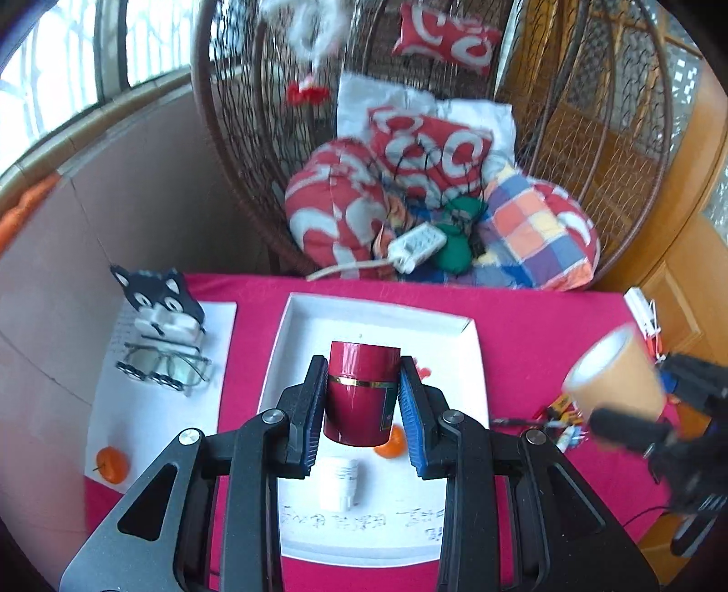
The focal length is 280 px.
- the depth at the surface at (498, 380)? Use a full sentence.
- The camera is separated from the surface at (498, 380) by 35.7 cm.
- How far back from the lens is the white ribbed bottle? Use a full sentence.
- The camera is separated from the white ribbed bottle by 22.7 cm.
